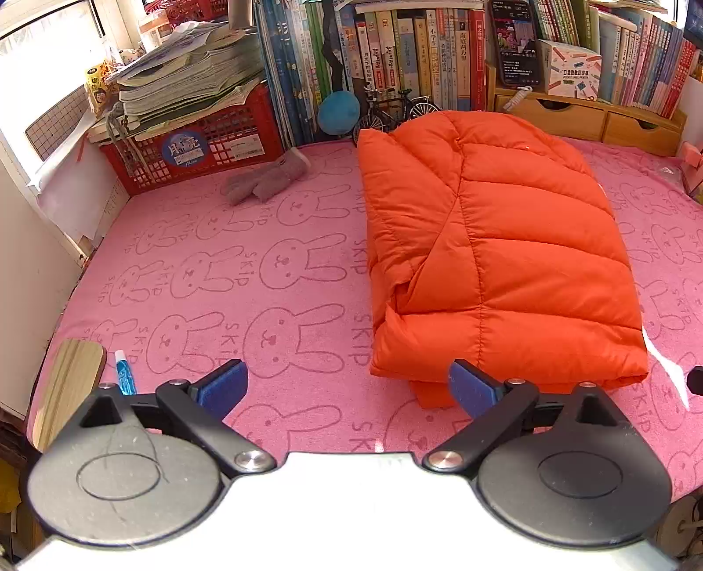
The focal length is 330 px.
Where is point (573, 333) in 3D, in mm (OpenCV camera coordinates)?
(153, 33, 185)

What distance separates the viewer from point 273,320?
32.3 cm

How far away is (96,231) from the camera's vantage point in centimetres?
48.3

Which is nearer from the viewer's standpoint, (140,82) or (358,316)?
(358,316)

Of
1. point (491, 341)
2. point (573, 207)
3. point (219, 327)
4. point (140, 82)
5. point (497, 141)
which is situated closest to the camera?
point (491, 341)

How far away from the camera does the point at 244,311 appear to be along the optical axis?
33.6 centimetres

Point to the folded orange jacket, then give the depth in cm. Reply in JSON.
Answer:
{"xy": [492, 259], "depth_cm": 21.4}

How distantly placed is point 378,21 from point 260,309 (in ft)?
1.481

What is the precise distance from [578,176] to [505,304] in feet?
0.594

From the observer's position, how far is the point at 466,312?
0.212m

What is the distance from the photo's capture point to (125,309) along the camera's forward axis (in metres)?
0.367

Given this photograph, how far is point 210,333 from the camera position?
324mm

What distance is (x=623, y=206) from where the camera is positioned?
0.352 metres

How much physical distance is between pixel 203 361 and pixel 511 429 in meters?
0.305

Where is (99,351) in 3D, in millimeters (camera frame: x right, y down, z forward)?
(-317, 84, 320)

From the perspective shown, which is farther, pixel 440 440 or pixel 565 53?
pixel 565 53

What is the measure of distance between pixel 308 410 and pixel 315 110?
17.78 inches

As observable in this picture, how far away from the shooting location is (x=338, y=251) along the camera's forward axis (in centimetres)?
36.8
